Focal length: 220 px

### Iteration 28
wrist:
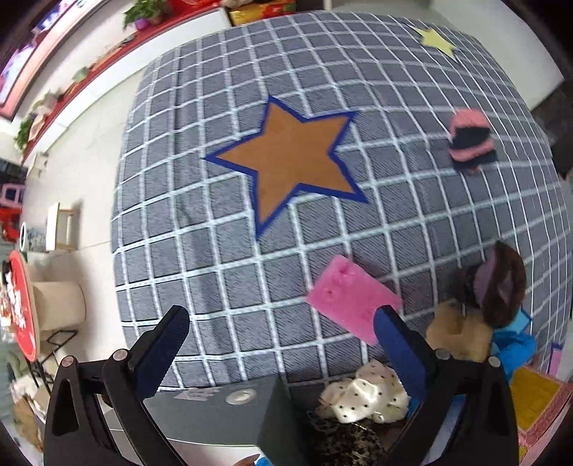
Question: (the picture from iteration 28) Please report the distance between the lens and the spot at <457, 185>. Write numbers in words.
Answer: Eighteen centimetres

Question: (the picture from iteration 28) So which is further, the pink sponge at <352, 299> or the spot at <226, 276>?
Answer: The spot at <226, 276>


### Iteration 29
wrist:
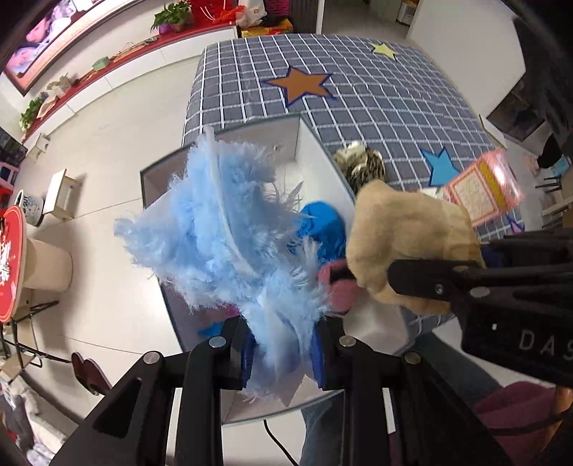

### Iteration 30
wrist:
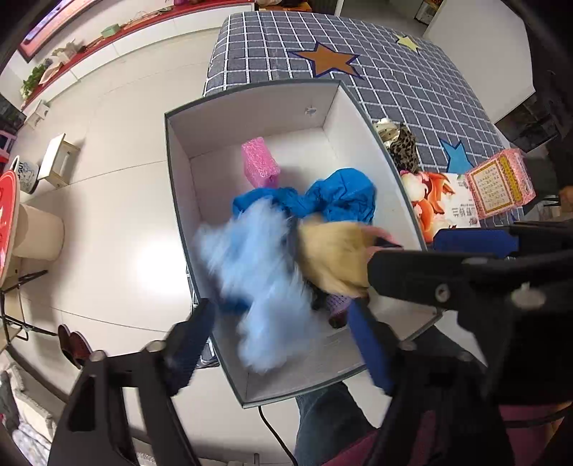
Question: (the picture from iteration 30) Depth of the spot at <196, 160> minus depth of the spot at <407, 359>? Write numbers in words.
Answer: Twenty centimetres

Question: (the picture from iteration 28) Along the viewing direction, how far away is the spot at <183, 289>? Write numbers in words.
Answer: Twenty centimetres

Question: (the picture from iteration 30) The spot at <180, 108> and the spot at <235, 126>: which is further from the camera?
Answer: The spot at <235, 126>

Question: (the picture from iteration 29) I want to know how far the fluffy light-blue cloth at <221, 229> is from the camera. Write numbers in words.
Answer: Eight centimetres

